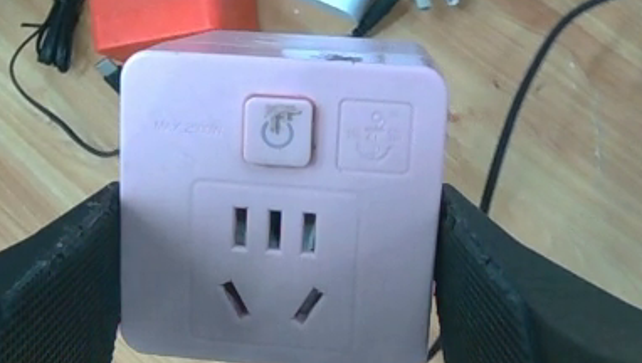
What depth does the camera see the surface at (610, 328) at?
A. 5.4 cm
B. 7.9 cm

B

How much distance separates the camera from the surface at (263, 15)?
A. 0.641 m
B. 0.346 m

B

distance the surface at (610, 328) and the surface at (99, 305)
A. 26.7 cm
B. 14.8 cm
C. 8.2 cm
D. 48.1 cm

C

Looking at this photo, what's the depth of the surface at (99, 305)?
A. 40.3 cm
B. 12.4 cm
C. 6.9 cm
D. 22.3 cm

B

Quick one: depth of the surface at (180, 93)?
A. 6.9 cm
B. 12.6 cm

B

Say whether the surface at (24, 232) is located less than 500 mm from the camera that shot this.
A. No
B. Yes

B

